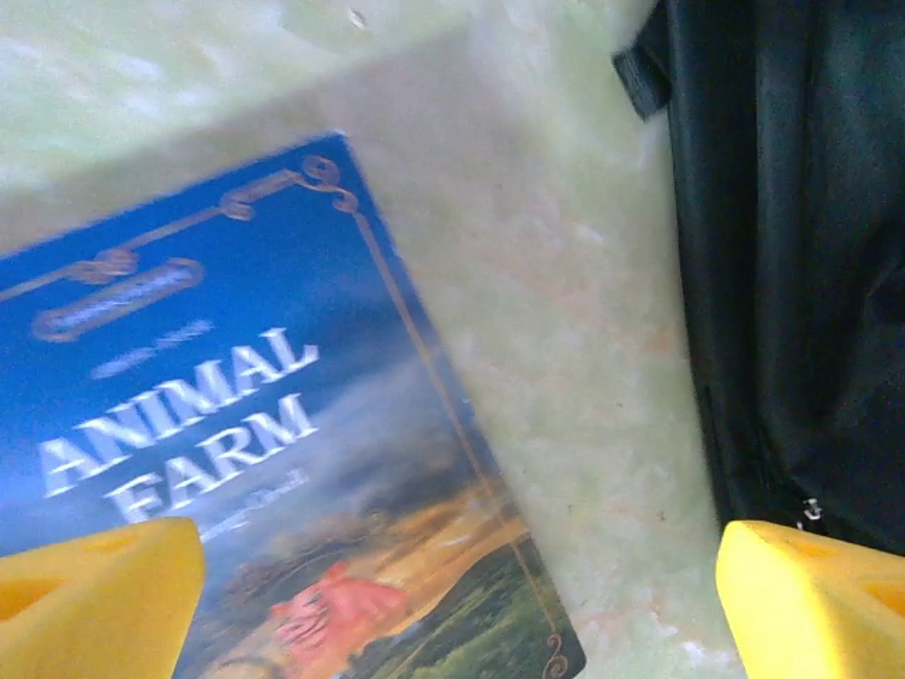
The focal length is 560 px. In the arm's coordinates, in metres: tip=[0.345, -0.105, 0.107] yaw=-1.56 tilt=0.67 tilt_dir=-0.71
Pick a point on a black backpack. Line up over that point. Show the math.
Black backpack: pixel (806, 255)
Going straight down, the gripper lands at: (337, 431)
Gap right in the picture ≈ 0.167 m
Gap up in the picture ≈ 0.058 m
Picture right, in the arm's axes = (cos(yaw), sin(yaw)) = (cos(-1.56), sin(-1.56)) = (0.011, -1.000)
Picture up, in the arm's axes = (-sin(yaw), cos(yaw)) = (1.000, 0.011)
Move = gap right · picture right + gap up · picture up = 0.167 · (0.011, -1.000) + 0.058 · (1.000, 0.011) = (0.060, -0.166) m
New position = tip + move = (0.345, -0.105) + (0.060, -0.166) = (0.405, -0.271) m
Distance to move = √(0.060² + (-0.166)²) = 0.177 m
Already lined up (within 0.02 m)? 0.177 ≥ 0.02, so no
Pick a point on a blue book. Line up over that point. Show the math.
Blue book: pixel (256, 467)
Going straight down, the gripper lands at: (337, 431)
Gap right in the picture ≈ -0.023 m
Gap up in the picture ≈ -0.009 m
Picture right, in the arm's axes = (cos(yaw), sin(yaw)) = (cos(-1.56), sin(-1.56)) = (0.011, -1.000)
Picture up, in the arm's axes = (-sin(yaw), cos(yaw)) = (1.000, 0.011)
Move = gap right · picture right + gap up · picture up = -0.023 · (0.011, -1.000) + (-0.009) · (1.000, 0.011) = (-0.009, 0.023) m
New position = tip + move = (0.345, -0.105) + (-0.009, 0.023) = (0.336, -0.082) m
Distance to move = √((-0.009)² + 0.023²) = 0.025 m
Already lined up (within 0.02 m)? 0.025 ≥ 0.02, so no
